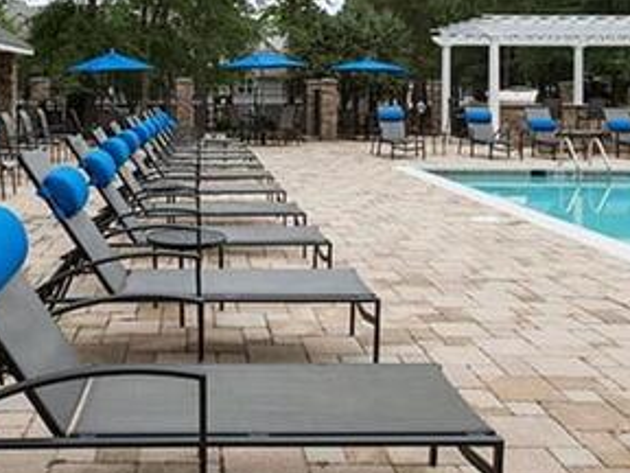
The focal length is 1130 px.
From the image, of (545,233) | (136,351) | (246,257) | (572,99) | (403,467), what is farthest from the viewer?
(572,99)

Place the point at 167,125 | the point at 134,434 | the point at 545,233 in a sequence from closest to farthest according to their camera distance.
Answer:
the point at 134,434
the point at 545,233
the point at 167,125

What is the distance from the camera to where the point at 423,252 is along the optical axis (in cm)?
874

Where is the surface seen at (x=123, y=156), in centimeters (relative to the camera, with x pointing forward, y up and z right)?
(810, 58, -139)

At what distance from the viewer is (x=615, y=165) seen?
19.8 meters

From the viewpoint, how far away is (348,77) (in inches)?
1157

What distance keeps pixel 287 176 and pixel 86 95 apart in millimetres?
14495

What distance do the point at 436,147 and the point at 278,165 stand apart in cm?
616

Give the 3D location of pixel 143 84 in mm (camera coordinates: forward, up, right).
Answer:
(30137, 4123, -4653)

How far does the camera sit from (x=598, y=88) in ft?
123

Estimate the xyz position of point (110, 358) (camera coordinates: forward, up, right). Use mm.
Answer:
(5180, -564, -948)

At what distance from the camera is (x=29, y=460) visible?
12.3 feet

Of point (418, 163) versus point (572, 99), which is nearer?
point (418, 163)

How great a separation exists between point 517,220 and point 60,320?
6.07 meters

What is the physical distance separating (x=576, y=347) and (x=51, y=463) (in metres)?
2.87

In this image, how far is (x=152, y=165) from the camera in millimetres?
11537

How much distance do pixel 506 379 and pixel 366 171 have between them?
41.7 ft

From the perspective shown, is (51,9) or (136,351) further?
(51,9)

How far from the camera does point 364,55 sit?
1124 inches

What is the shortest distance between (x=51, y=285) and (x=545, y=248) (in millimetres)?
5362

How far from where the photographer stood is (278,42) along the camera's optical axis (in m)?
43.3

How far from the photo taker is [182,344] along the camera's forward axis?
5.48m

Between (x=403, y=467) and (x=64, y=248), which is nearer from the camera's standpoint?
(x=403, y=467)
